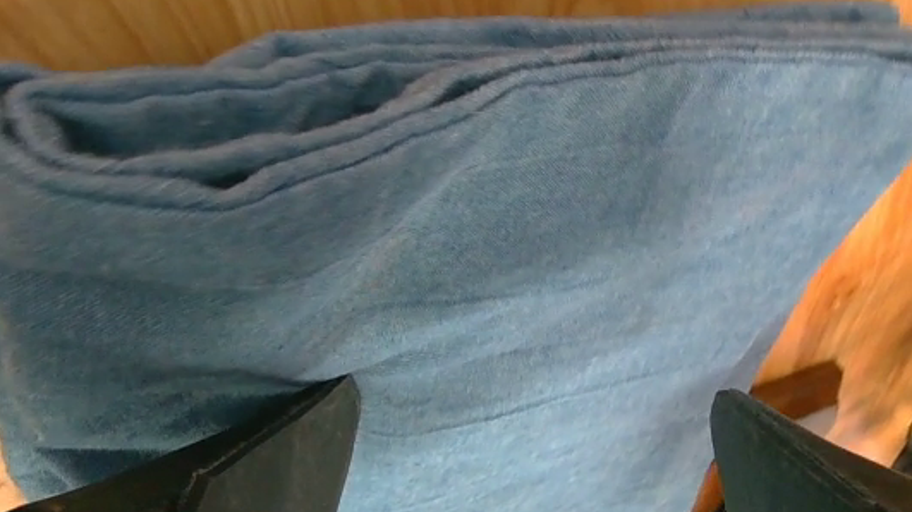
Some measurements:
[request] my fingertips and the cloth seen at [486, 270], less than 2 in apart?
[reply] Yes
